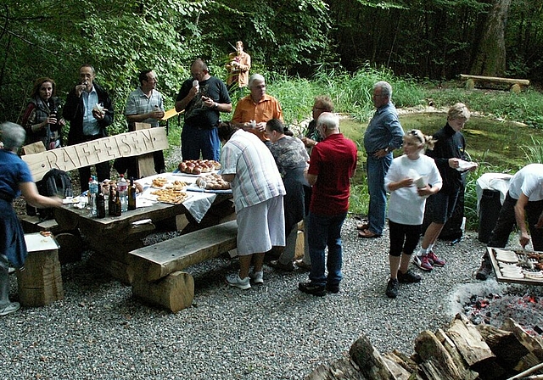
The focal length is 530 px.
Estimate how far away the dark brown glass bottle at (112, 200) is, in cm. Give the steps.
Edge pixels: (112, 185), (111, 216)
Physical size ~ 28.3 cm
Apparent size = sqrt((112 - 111)**2 + (216 - 185)**2) = 31 px
Depth = focal length * physical size / apparent size = 530 * 28.3 / 31 = 483.8 cm
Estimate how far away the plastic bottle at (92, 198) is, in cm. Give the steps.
Edge pixels: (94, 177), (92, 214)
Physical size ~ 34.8 cm
Apparent size = sqrt((94 - 92)**2 + (214 - 177)**2) = 37 px
Depth = focal length * physical size / apparent size = 530 * 34.8 / 37 = 498.5 cm
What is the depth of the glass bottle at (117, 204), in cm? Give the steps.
Edge pixels: (117, 190), (117, 216)
Physical size ~ 23.8 cm
Apparent size = 216 - 190 = 26 px
Depth = focal length * physical size / apparent size = 530 * 23.8 / 26 = 485.2 cm
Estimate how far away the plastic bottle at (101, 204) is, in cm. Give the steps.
Edge pixels: (100, 191), (101, 218)
Physical size ~ 23.9 cm
Apparent size = sqrt((101 - 100)**2 + (218 - 191)**2) = 27 px
Depth = focal length * physical size / apparent size = 530 * 23.9 / 27 = 469.1 cm
